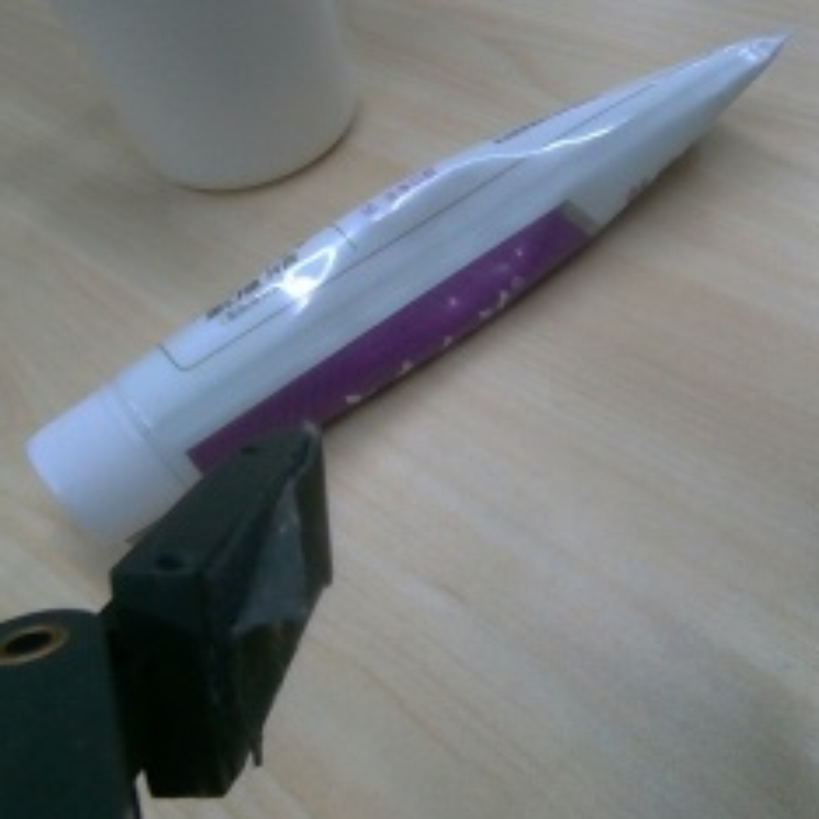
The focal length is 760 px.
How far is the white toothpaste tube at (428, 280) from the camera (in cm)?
16.7
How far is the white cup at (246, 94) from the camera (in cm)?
20.8
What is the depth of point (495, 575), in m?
0.145
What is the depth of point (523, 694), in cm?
13.2
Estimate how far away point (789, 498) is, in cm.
14.8
